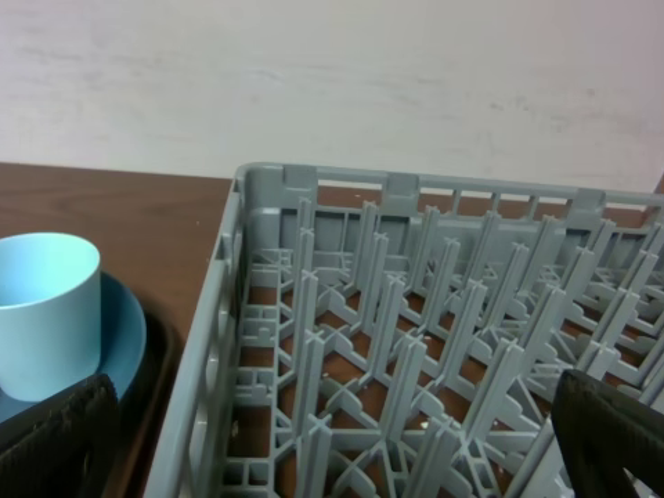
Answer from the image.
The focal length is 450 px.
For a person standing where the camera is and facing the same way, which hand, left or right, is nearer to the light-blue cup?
Left

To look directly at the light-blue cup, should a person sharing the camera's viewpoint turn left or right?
Left

